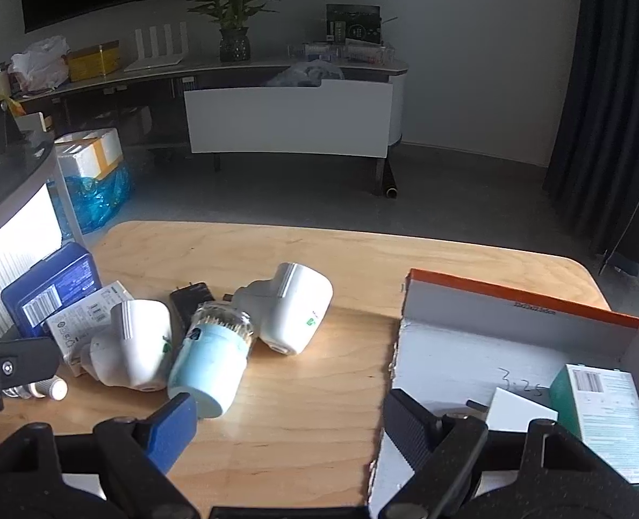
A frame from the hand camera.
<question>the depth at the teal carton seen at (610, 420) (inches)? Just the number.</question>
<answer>7.8</answer>
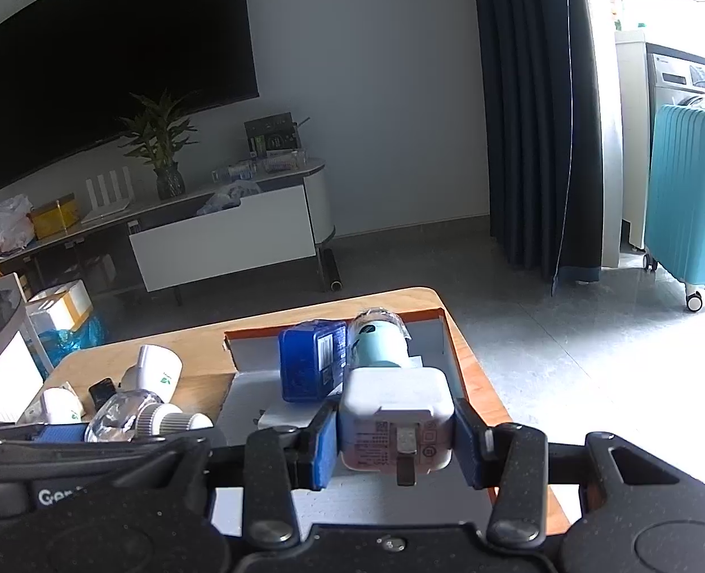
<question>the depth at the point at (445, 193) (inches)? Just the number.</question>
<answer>65.6</answer>
